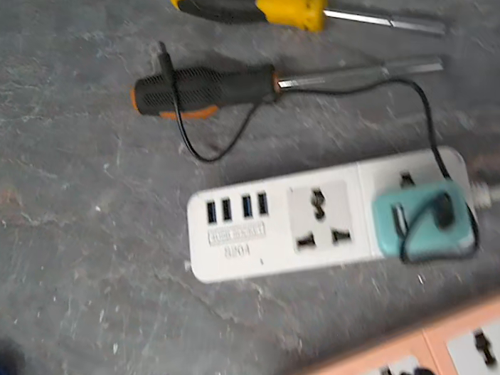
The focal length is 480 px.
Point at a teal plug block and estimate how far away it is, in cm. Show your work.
Location: (436, 240)
Edge pixels: (375, 229), (470, 213)
Apparent size = sqrt((470 - 375)^2 + (229 - 213)^2) = 96 px
Actual size ≈ 4.2 cm
Depth = focal length * actual size / apparent size = 480 * 4.2 / 96 = 21.0 cm
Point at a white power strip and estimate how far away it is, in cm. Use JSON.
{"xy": [294, 222], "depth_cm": 26.6}
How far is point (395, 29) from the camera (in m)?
0.308
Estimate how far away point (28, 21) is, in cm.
37.8
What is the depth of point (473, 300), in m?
0.265
